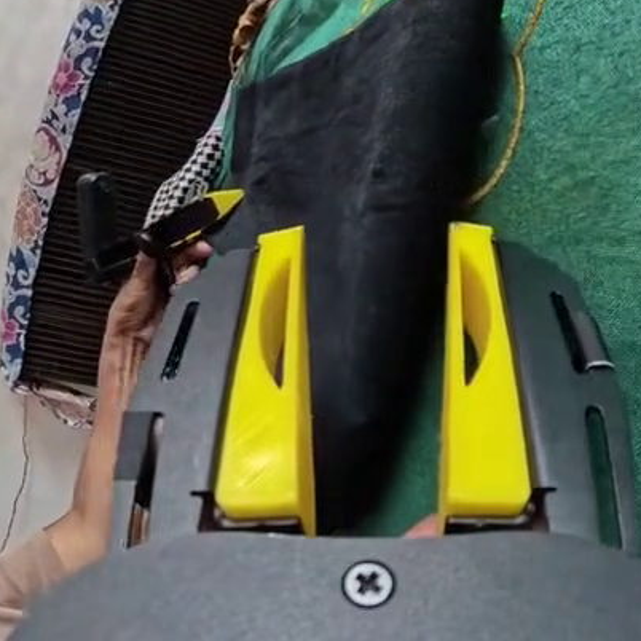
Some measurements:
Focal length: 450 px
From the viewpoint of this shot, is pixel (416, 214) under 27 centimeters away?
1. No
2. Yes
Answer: 2.
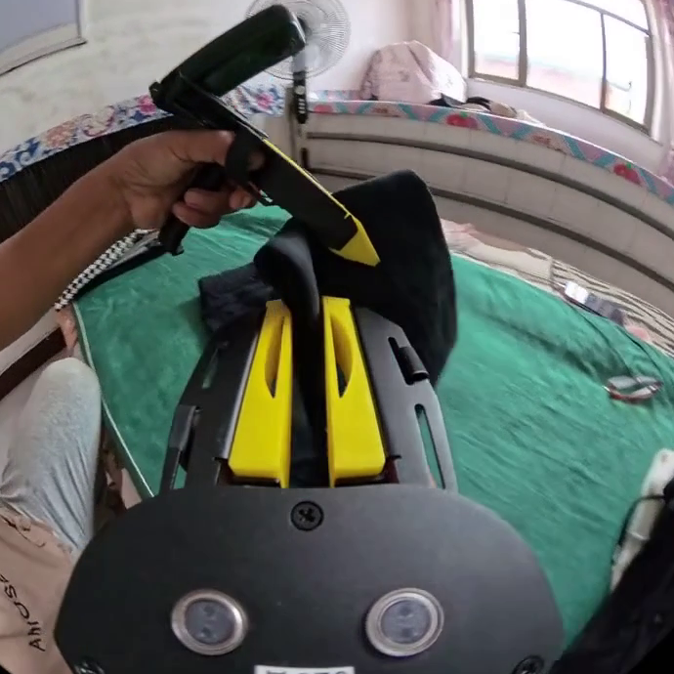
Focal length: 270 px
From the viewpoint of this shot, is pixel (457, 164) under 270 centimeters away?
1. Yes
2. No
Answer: 1.
